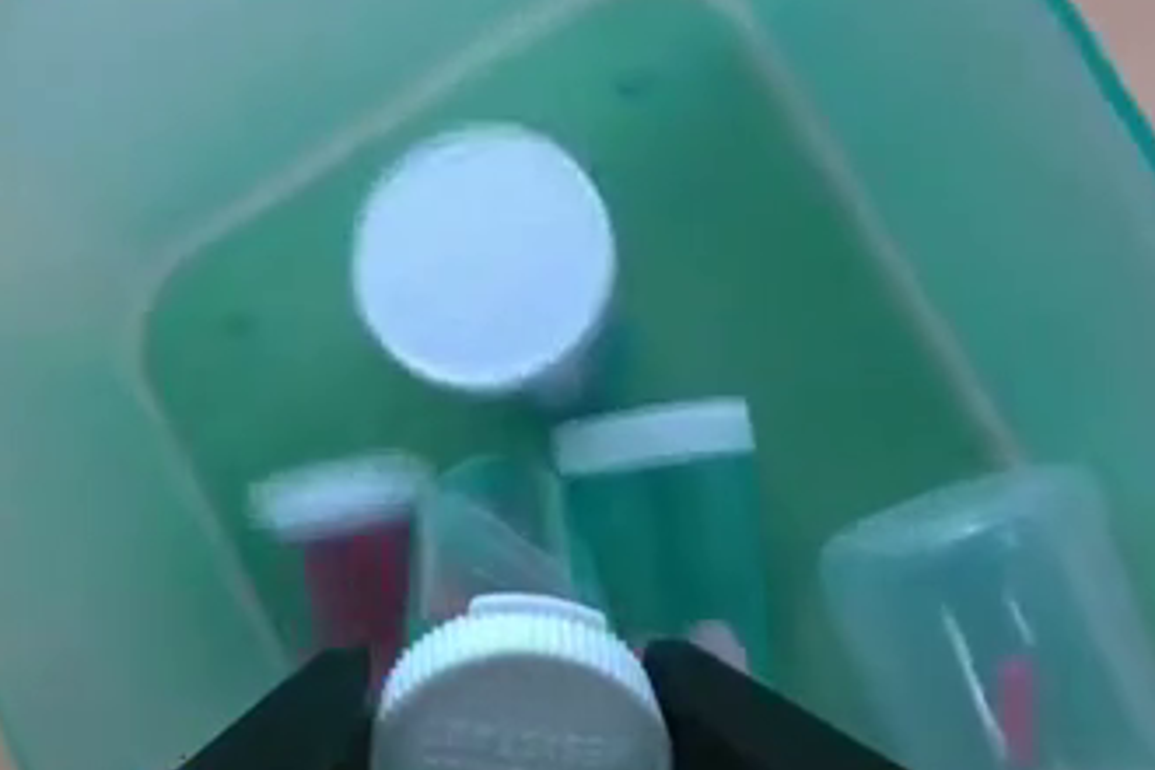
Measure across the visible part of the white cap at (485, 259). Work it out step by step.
Physical span ~ 2.9 cm
Edges: (355, 259), (614, 259)
Span in pixels = 614 - 355 = 259 px
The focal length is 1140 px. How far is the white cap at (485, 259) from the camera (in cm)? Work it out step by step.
Depth = focal length * physical span / span in pixels = 1140 * 2.9 / 259 = 12.8 cm
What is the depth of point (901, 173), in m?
0.172
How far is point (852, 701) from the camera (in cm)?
17.1
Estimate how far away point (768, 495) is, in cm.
17.5
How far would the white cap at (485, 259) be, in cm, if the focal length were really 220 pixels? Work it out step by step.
Depth = focal length * physical span / span in pixels = 220 * 2.9 / 259 = 2.5 cm
